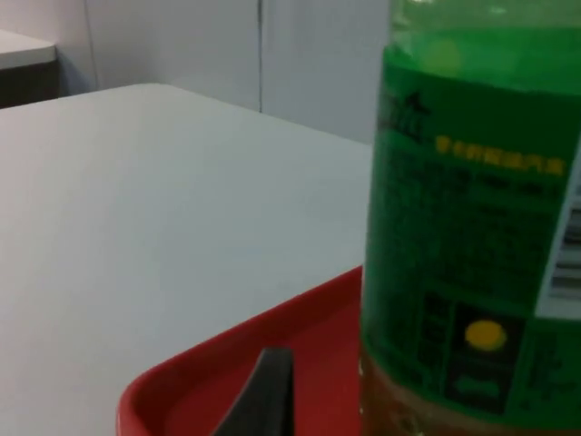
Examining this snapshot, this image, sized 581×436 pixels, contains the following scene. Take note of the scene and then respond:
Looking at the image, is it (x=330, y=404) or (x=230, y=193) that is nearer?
(x=330, y=404)

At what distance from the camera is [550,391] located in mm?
94

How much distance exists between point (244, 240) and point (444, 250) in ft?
0.913

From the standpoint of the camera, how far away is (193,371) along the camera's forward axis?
236 mm

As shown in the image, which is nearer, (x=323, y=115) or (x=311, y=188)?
(x=311, y=188)

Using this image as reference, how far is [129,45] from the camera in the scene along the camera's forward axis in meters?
0.763

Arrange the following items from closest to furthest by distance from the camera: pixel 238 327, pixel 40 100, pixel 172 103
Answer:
1. pixel 238 327
2. pixel 172 103
3. pixel 40 100

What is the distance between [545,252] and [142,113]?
604mm

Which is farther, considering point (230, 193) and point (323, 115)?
point (323, 115)

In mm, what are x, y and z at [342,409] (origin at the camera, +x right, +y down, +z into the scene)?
(22, 73, 230)

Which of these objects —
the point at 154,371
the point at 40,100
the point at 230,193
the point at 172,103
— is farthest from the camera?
the point at 40,100

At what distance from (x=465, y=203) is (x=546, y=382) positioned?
0.034 meters

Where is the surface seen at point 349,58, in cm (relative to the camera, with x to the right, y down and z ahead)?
(5.4, -16.0, 50.7)

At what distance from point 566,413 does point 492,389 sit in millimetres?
13

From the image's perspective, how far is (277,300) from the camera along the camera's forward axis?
304mm

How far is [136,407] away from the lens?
216mm

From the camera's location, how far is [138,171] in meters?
0.474

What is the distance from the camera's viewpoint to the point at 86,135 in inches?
22.01

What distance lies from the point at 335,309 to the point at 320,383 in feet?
0.153

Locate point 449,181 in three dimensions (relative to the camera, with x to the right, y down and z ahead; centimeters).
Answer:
(2.5, -0.8, 8.7)

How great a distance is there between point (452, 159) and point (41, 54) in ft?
3.227

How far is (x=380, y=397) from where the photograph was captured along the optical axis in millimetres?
121

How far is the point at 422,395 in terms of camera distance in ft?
0.355
